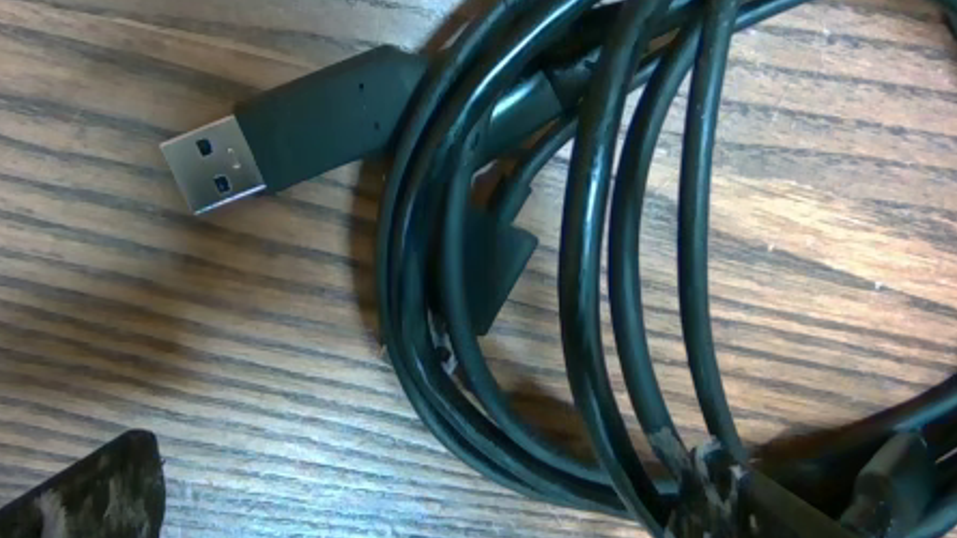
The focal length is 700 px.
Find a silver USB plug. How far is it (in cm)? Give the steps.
Pixel: (209, 158)
Endpoints: (176, 181), (250, 151)
Span in pixels = √((250 − 176)² + (181 − 151)²) = 80 px
True span ≈ 1.3 cm
Distance = focal length × true span / span in pixels = 700 × 1.3 / 80 = 11.4 cm
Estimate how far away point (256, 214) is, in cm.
11.2
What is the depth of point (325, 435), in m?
0.119
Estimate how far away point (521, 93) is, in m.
0.103
